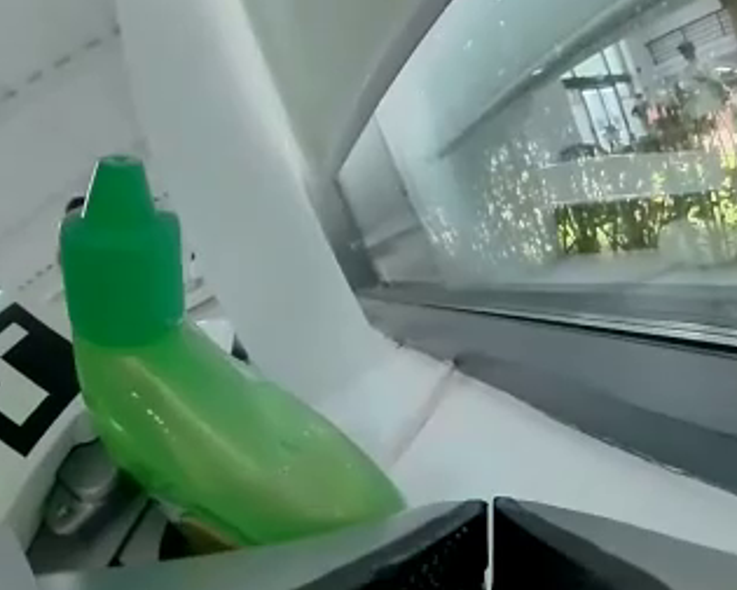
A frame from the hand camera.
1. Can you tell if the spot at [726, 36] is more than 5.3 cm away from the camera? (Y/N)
Y.
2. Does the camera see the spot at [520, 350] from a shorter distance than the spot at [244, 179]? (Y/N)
Y.
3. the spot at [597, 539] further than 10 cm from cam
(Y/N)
N.
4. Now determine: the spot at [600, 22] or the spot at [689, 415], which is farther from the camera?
The spot at [600, 22].
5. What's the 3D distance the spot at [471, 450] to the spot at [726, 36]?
Roughly 39.5 cm.
